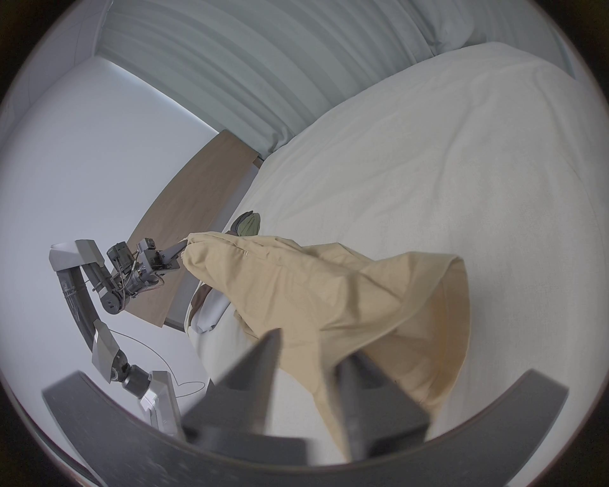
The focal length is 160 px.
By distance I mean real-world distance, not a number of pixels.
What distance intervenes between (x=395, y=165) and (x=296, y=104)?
109.2 cm

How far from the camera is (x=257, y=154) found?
1332mm

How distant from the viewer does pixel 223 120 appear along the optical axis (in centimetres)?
105.6

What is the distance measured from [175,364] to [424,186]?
54.65 inches

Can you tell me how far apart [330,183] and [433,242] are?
11.34 inches

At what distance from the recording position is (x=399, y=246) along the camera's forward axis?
0.627 ft

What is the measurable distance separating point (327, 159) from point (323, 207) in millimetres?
218

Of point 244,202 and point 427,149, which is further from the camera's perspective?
point 244,202

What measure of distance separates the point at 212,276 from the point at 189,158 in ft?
4.114

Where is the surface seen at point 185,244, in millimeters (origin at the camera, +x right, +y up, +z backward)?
(-257, -2, -310)

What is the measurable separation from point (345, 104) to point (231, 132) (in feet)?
3.192

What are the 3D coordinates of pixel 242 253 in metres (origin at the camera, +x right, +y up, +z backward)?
(-0.096, -0.014, -0.248)

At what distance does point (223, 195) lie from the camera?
109.7 cm

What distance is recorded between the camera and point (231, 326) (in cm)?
38.2

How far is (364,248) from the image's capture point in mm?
229

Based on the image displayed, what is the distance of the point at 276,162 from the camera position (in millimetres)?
978

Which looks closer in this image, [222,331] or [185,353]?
[222,331]

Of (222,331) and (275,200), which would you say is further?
(275,200)

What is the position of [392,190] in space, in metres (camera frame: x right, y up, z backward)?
(0.142, 0.087, -0.240)

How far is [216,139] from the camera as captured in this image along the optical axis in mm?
1104

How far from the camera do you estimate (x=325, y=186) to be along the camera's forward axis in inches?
15.66

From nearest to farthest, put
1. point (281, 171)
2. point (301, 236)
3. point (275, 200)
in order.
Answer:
1. point (301, 236)
2. point (275, 200)
3. point (281, 171)

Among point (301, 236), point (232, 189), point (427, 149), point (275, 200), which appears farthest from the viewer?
point (232, 189)
